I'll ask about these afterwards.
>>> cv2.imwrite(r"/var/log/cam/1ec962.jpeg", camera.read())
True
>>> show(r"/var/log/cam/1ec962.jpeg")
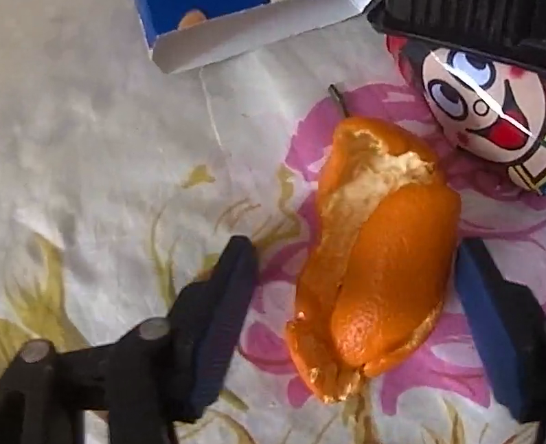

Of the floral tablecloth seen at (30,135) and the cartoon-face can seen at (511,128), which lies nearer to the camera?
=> The cartoon-face can
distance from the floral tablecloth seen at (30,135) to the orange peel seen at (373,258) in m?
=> 0.129 m
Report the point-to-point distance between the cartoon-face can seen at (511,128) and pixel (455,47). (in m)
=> 0.031 m
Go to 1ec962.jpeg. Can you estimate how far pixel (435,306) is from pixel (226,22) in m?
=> 0.113 m
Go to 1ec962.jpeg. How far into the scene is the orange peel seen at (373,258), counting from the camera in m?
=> 0.107 m
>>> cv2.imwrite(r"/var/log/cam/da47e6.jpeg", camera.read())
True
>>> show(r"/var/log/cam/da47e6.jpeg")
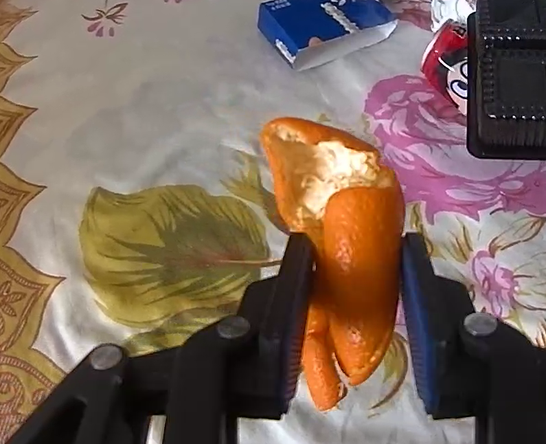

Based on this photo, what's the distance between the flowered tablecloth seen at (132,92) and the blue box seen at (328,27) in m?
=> 0.142 m
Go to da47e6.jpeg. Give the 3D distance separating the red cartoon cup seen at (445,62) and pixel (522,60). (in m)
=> 0.076 m
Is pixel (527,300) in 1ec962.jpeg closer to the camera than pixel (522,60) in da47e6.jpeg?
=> Yep
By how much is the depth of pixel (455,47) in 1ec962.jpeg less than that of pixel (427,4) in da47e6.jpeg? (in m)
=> 0.217 m
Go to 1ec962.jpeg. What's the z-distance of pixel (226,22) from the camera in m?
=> 0.134 m
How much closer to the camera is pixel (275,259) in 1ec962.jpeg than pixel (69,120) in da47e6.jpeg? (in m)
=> 0.117 m
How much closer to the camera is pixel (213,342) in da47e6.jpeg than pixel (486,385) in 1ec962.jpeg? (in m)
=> 0.032 m
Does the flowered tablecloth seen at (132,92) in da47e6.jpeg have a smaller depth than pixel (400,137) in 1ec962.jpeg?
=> Nope
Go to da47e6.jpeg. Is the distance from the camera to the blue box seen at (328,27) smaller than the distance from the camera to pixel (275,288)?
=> Nope
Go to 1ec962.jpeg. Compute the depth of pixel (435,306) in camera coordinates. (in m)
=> 0.107 m
